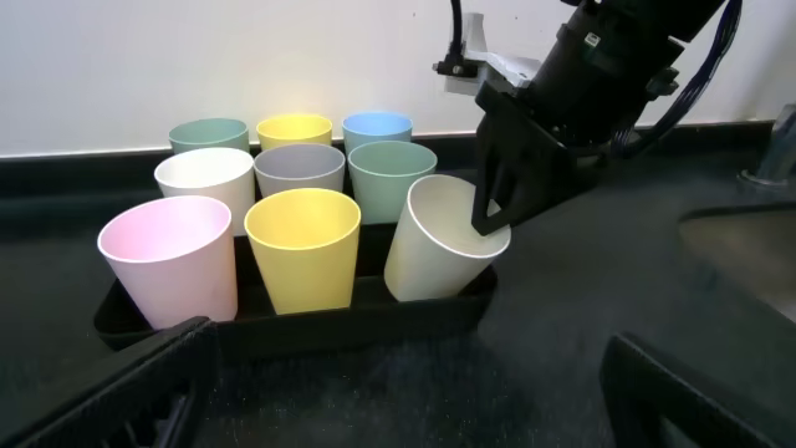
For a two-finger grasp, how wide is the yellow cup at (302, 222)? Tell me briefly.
The yellow cup at (302, 222) has a width of 6.2 cm.
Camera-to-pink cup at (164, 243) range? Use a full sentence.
The camera is separated from the pink cup at (164, 243) by 28.1 cm.
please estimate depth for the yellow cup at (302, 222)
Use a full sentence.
Looking through the camera, the yellow cup at (302, 222) is about 28.9 cm away.
